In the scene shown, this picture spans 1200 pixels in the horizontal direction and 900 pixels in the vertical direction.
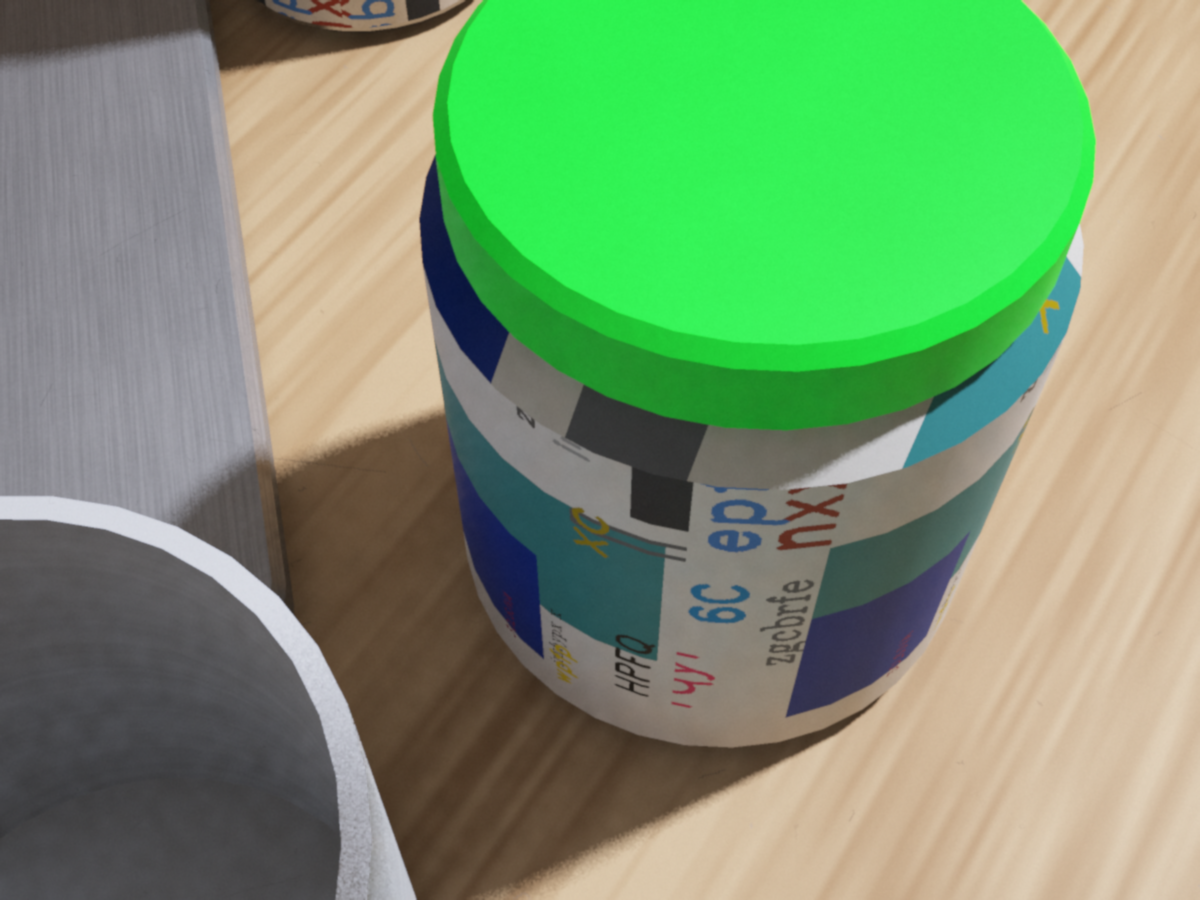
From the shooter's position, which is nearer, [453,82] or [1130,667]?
[453,82]

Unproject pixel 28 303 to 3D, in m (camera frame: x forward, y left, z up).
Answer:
(0.273, 0.107, 0.027)

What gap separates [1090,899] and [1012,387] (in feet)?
0.312

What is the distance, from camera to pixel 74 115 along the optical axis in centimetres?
30.0

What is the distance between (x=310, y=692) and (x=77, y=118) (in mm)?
191

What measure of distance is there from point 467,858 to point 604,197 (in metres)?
0.113

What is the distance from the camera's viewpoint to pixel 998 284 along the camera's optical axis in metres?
0.158

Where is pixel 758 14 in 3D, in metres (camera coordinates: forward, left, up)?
(0.182, -0.020, 0.054)

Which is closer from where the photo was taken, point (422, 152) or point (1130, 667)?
point (1130, 667)

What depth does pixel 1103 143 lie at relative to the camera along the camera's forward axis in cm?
31.3

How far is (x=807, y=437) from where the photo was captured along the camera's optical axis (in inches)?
6.52

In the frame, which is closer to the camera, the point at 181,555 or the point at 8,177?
the point at 181,555

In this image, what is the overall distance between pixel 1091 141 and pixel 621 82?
0.183ft

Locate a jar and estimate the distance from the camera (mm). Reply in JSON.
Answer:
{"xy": [743, 333], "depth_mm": 154}

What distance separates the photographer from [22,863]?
0.729ft

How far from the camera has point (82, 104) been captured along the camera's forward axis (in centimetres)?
30.2

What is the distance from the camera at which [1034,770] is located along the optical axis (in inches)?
9.24

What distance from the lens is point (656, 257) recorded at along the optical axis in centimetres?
16.0
